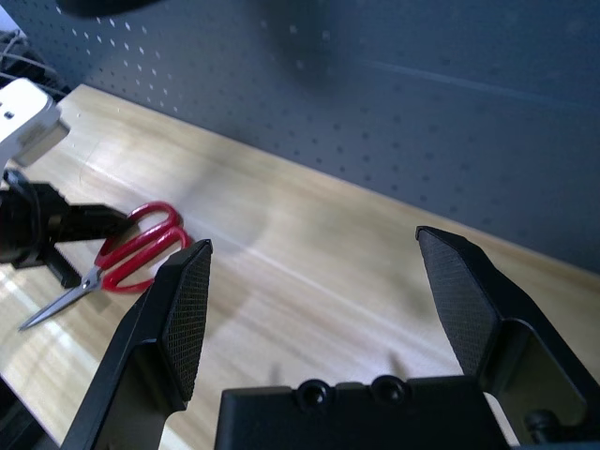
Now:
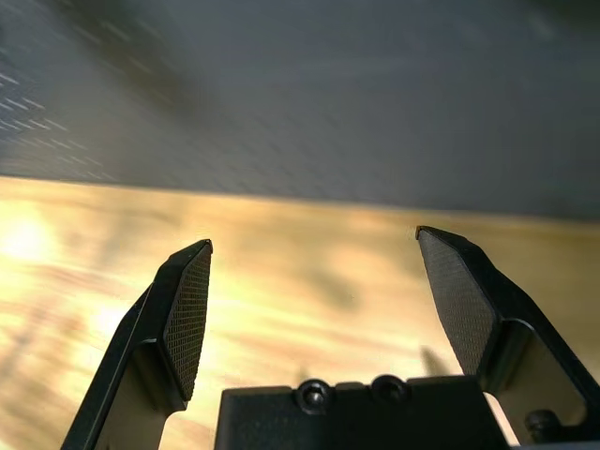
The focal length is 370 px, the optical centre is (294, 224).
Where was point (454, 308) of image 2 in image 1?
on the gripper
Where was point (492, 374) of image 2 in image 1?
on the gripper
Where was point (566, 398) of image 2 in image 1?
on the gripper
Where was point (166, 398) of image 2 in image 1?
on the gripper
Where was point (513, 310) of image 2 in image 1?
on the gripper
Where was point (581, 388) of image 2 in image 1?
on the gripper
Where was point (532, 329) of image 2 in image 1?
on the gripper
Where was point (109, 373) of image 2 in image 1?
on the gripper
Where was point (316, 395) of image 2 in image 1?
on the gripper
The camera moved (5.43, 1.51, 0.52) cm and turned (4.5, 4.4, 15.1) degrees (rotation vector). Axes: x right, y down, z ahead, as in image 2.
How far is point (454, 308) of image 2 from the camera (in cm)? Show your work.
In image 1: it moves with the camera, so can't triangulate
Estimated depth ≈ 10.0 cm
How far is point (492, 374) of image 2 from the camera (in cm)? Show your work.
In image 1: it moves with the camera, so can't triangulate
Estimated depth ≈ 8.5 cm
